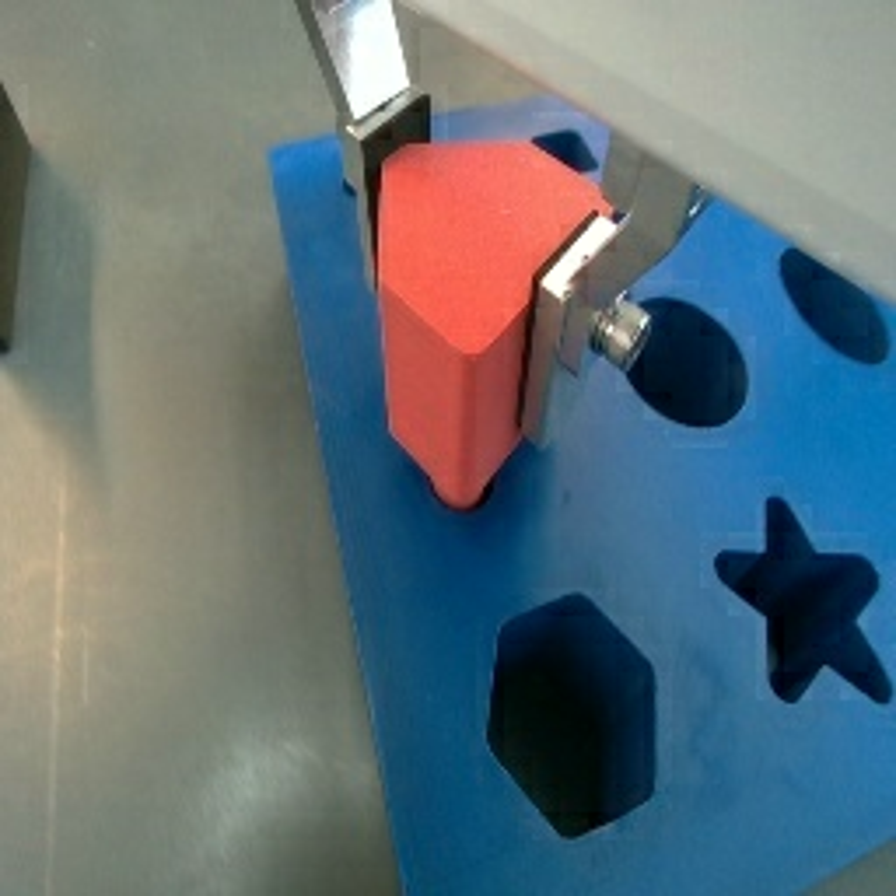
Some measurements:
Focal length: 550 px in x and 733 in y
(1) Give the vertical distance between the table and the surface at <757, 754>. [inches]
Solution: approximately 1.9 inches
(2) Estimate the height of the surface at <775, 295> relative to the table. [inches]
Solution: approximately 1.9 inches
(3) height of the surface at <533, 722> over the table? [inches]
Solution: approximately 0.0 inches
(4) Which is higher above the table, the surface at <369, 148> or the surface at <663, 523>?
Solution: the surface at <369, 148>
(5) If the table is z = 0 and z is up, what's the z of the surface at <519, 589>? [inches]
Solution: approximately 1.9 inches
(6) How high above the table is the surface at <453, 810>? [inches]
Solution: approximately 1.9 inches
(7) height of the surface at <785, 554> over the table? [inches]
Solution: approximately 1.6 inches
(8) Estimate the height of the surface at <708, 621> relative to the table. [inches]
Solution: approximately 1.9 inches
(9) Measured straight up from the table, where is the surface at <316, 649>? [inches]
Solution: approximately 0.0 inches
